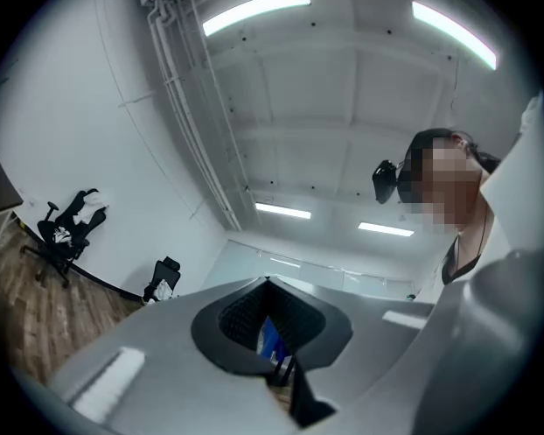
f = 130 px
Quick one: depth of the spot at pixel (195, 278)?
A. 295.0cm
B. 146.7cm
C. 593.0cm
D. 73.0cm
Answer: A. 295.0cm
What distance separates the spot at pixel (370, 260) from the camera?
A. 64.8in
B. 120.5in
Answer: B. 120.5in
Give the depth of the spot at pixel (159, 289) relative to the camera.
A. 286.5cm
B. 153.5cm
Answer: B. 153.5cm
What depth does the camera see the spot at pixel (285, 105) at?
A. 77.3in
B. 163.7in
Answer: A. 77.3in
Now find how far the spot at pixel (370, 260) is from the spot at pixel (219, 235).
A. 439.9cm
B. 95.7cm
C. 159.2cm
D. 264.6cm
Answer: A. 439.9cm
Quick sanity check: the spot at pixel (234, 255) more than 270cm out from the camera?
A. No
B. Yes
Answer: B. Yes
